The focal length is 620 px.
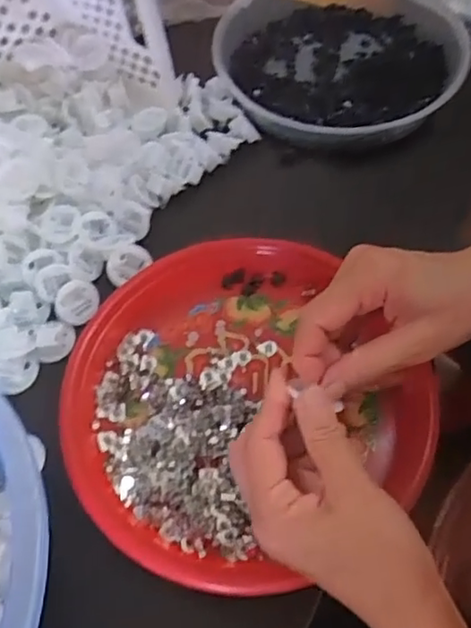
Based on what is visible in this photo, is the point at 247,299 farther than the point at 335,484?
Yes

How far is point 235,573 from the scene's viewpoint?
355 millimetres

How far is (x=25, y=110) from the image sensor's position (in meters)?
0.554

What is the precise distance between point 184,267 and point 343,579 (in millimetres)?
253

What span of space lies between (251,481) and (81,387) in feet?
0.535

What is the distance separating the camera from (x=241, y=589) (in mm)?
352

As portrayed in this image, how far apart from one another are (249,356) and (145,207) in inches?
6.25

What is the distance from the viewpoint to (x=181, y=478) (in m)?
0.407

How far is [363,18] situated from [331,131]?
0.630 feet

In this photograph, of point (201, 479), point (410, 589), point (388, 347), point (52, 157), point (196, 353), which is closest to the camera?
point (410, 589)

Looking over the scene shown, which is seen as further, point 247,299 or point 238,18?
point 238,18

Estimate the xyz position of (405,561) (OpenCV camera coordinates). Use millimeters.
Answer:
(78, 114, 287)

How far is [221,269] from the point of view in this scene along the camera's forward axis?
0.477 metres

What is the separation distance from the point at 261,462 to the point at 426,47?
0.455 metres

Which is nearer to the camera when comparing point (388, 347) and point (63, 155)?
point (388, 347)

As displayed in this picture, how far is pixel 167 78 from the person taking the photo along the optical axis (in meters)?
0.560

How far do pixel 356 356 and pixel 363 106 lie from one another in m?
0.308

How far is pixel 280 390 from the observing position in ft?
1.112

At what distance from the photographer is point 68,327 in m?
0.470

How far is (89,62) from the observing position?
1.887 ft

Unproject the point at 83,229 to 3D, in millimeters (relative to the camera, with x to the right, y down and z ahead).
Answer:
(-120, -67, 496)

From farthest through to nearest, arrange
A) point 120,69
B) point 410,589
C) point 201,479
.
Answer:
point 120,69 → point 201,479 → point 410,589

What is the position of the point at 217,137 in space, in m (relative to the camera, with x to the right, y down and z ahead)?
(-0.016, -0.155, 0.543)
